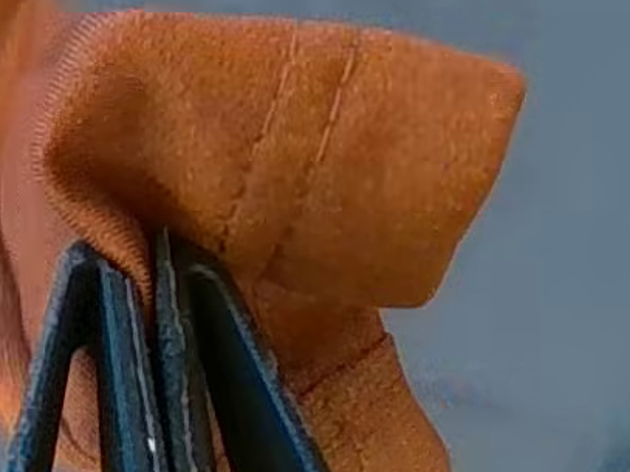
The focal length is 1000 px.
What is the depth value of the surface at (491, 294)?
around 20.1 inches

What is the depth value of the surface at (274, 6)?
around 23.4 inches

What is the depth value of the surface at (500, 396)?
around 19.7 inches

